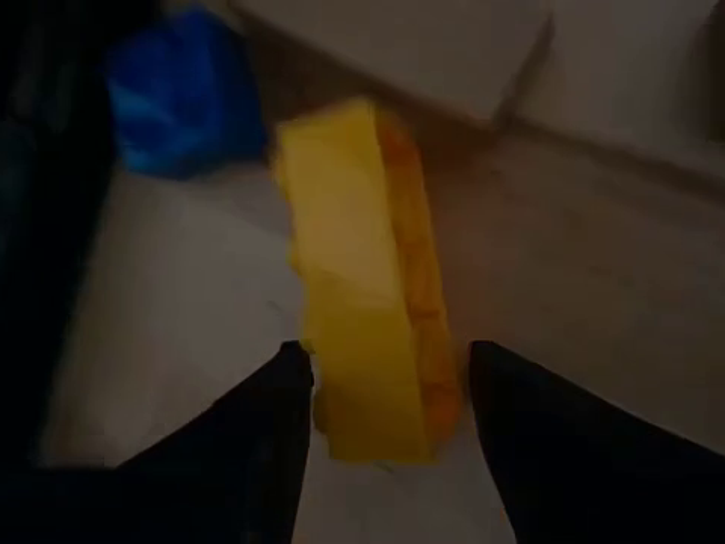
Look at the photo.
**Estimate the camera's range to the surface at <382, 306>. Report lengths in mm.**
About 85 mm from the camera.

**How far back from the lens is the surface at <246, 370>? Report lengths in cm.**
It's 13.4 cm away.

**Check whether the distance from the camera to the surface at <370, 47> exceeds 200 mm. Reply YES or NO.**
NO

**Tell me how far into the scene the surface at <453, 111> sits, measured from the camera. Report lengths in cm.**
The depth is 10.1 cm.

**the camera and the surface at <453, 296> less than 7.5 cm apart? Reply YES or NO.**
NO

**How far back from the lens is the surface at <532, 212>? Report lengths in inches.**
Maybe 4.2 in.

